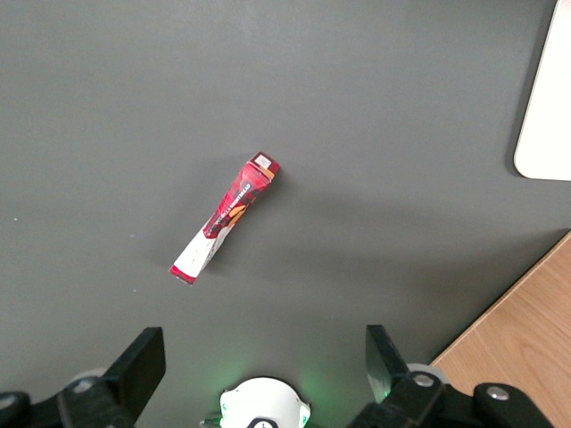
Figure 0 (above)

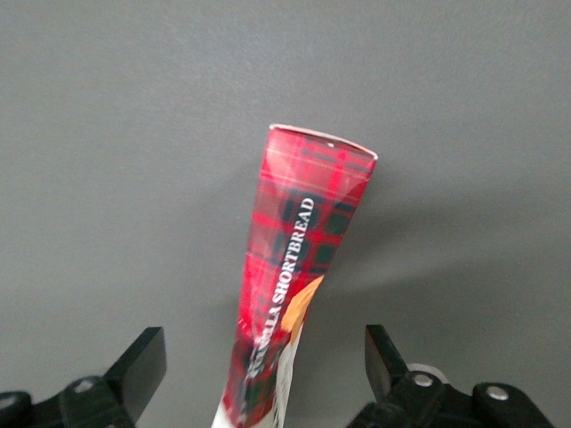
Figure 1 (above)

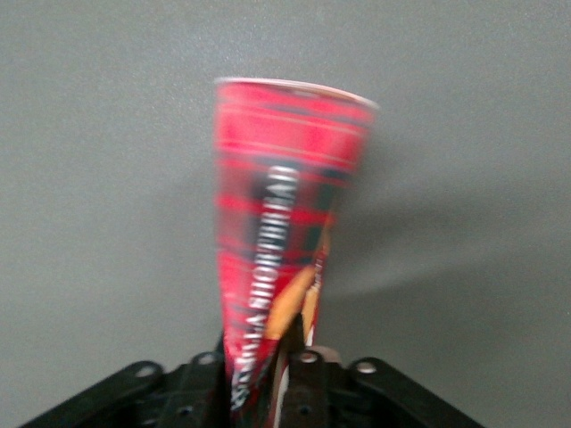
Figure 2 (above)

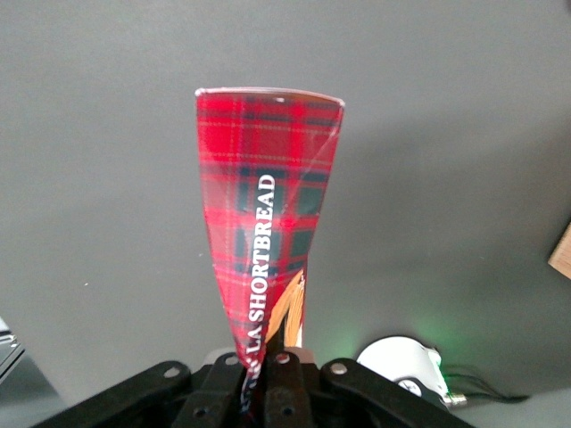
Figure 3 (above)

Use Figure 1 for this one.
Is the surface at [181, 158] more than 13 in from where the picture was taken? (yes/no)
no

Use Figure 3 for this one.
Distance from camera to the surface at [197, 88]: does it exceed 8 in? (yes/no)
yes

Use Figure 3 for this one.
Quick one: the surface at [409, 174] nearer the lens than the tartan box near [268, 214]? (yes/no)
no

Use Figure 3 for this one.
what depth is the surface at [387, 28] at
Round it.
18 in

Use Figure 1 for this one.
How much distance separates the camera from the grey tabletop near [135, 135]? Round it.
9 in

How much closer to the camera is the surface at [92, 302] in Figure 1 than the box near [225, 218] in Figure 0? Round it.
9 in

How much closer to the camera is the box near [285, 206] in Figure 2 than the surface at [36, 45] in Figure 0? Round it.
15 in

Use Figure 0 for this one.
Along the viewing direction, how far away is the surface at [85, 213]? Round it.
24 in

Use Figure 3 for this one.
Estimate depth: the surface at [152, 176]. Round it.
21 in

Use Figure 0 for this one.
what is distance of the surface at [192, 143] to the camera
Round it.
22 in

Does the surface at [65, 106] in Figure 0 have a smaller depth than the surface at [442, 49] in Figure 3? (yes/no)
no

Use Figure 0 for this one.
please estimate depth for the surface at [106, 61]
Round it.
20 in

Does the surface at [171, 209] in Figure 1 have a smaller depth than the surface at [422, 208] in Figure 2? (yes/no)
no

